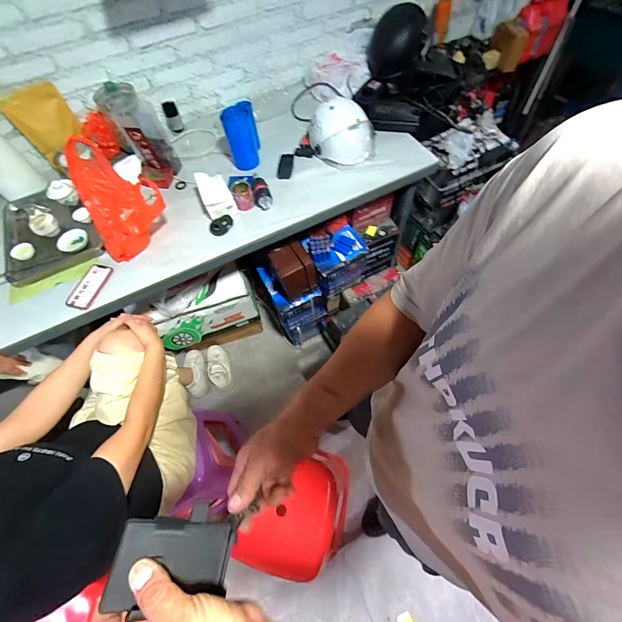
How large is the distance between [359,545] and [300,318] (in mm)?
936

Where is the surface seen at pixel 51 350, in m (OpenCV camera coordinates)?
(-0.865, 0.130, 1.021)

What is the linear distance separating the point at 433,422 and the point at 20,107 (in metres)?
1.524

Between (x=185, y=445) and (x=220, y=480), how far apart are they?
11.11 inches

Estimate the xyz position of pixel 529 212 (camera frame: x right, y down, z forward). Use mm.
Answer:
(165, -74, 232)

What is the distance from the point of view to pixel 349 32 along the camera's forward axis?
1.306 m

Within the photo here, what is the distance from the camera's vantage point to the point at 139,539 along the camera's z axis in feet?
0.908

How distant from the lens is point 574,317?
7.48 inches

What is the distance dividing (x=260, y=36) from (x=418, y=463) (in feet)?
5.036

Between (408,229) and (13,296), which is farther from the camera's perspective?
(408,229)

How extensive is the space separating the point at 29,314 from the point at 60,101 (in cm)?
75.1

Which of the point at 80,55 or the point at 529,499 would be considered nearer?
the point at 529,499

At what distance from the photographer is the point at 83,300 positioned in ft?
2.902

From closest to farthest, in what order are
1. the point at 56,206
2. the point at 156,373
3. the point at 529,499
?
the point at 529,499 → the point at 156,373 → the point at 56,206

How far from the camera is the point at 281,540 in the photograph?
833 millimetres

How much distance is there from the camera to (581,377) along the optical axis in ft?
0.604

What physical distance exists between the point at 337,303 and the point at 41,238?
1.106m

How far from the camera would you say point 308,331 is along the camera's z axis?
4.948 feet

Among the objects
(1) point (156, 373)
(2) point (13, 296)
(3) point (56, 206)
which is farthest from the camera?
(3) point (56, 206)

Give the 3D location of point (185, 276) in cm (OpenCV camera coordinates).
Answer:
(-38.5, -10.5, 94.3)

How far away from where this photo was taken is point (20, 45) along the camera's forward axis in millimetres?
937

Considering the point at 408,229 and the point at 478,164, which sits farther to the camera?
the point at 408,229

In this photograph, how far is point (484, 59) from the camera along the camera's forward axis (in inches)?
57.82
